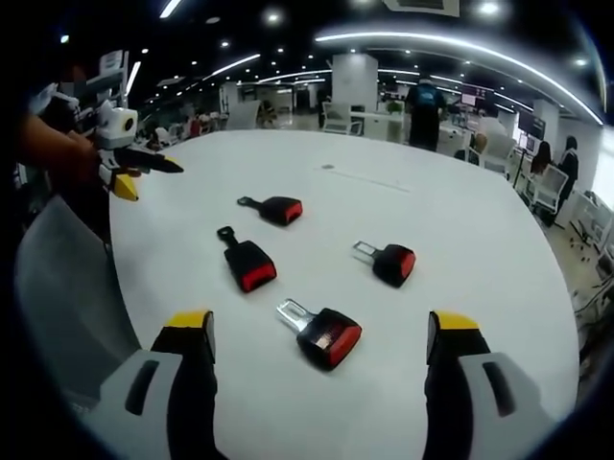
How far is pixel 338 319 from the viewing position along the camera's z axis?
0.18 metres

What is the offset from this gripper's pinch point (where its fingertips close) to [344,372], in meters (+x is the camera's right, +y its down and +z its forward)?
(0.026, 0.078, 0.028)

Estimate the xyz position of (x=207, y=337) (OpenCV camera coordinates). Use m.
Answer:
(-0.041, 0.044, 0.063)

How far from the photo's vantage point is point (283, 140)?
1.03 metres

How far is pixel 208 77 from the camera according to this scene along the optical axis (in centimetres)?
442.8

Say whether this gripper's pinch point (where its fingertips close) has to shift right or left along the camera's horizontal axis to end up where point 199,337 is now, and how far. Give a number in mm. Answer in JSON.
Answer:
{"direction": "left", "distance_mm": 46}

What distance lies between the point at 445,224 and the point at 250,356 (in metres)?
0.40

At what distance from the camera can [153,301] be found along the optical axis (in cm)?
20.6

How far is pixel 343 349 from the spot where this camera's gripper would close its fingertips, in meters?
0.06

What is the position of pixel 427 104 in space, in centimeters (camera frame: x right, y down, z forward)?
(152.2, -160.2, 203.6)

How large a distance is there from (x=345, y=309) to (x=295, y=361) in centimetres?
8.4

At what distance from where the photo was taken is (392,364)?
0.504 ft

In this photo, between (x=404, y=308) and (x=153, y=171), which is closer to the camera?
(x=404, y=308)

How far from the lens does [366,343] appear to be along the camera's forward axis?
17.7cm

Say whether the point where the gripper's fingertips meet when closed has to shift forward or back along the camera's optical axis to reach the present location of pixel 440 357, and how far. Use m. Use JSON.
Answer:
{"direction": "back", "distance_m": 0.074}

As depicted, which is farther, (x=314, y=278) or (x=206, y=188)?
(x=206, y=188)

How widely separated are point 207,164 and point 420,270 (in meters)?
0.82

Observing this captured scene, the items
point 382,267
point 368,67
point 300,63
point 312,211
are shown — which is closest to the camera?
point 382,267

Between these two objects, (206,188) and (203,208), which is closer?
(203,208)

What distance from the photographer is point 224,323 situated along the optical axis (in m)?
0.20

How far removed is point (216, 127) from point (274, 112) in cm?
204.9

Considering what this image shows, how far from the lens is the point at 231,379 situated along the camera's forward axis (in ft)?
0.46

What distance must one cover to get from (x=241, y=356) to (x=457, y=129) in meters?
3.63

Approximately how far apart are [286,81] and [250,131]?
5111 millimetres

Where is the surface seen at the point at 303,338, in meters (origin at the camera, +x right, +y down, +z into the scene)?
(-0.009, 0.105, 0.166)

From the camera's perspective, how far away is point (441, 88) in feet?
11.87

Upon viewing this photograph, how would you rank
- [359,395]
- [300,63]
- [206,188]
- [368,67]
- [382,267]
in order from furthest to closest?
1. [300,63]
2. [368,67]
3. [206,188]
4. [382,267]
5. [359,395]
